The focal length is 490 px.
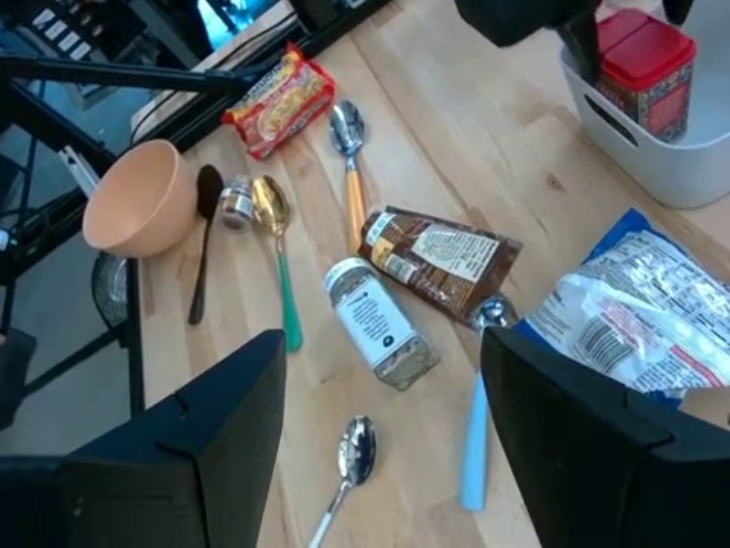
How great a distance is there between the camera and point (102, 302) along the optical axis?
4.117 feet

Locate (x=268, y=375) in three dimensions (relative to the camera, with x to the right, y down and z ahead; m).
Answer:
(-0.017, 0.018, 0.087)

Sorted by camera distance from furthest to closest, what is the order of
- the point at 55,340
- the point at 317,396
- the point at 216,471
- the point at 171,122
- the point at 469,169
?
the point at 55,340, the point at 171,122, the point at 469,169, the point at 317,396, the point at 216,471

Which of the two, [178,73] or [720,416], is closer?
[720,416]

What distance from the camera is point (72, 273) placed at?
2344mm

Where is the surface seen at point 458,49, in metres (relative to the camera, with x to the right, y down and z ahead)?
(0.099, -0.239, 0.527)

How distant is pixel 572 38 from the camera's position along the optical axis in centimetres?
30.6

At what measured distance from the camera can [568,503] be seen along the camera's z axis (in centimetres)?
7.5

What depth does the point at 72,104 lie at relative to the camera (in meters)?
2.286

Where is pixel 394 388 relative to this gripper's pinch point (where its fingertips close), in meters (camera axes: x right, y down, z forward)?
(0.016, 0.072, 0.280)

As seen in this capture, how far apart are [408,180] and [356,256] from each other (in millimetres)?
90

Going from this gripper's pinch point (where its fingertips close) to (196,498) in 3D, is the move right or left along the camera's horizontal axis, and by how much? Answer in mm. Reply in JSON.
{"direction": "left", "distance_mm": 27}

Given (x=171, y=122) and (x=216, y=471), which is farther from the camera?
(x=171, y=122)

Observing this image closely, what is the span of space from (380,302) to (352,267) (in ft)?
0.148

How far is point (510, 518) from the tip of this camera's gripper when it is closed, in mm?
262

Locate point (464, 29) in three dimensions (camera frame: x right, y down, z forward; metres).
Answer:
(0.108, -0.265, 0.538)

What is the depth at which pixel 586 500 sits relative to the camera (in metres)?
0.071

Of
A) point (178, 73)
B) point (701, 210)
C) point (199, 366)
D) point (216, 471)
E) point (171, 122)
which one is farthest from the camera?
point (171, 122)

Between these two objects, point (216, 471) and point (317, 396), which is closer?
point (216, 471)

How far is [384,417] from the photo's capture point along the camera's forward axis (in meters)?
0.383

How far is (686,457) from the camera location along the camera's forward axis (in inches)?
2.20

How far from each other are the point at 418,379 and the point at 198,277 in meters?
0.293

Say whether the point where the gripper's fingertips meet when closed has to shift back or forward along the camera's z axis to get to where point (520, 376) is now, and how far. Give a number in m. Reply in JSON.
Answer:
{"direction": "back", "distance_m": 0.021}

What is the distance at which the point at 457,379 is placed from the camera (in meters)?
0.371

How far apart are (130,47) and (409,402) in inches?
69.92

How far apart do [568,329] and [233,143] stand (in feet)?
1.608

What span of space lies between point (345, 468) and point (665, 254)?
257 millimetres
